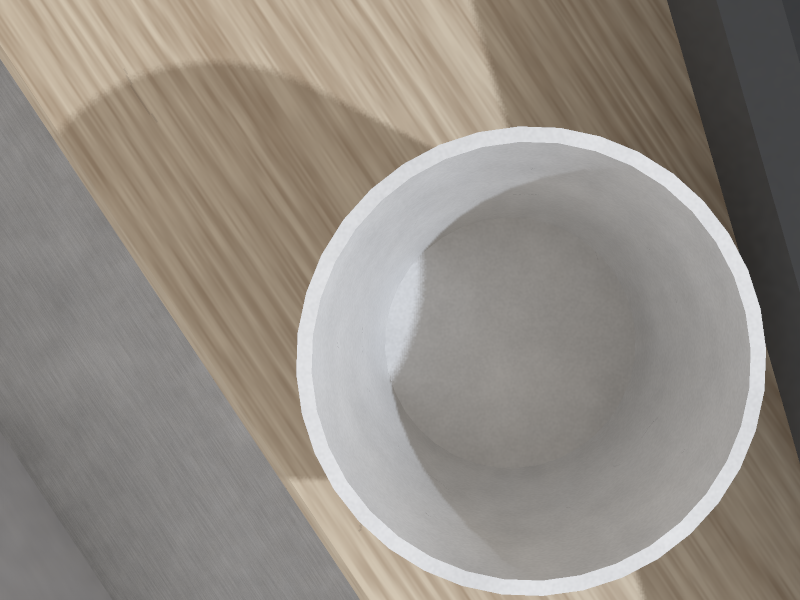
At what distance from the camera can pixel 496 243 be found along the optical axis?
22.92 inches

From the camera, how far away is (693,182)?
23.07 inches

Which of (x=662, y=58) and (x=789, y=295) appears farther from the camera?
(x=662, y=58)

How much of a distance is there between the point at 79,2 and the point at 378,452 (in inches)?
5.32

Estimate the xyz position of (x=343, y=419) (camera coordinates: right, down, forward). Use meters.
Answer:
(-0.012, 0.024, 0.513)

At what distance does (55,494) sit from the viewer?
147.0 cm

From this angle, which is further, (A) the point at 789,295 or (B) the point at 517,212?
(B) the point at 517,212

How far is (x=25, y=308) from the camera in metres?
1.468

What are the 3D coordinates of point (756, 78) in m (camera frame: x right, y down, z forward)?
(0.073, -0.045, 0.511)

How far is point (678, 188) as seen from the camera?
48.9 cm

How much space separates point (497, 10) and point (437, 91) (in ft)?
0.077

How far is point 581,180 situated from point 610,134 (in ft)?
0.221

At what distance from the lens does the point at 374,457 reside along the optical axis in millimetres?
524

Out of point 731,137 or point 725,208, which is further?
point 725,208

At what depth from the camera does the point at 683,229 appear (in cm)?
50.3

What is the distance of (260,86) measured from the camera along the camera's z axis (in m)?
0.586

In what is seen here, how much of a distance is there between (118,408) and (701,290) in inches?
38.67
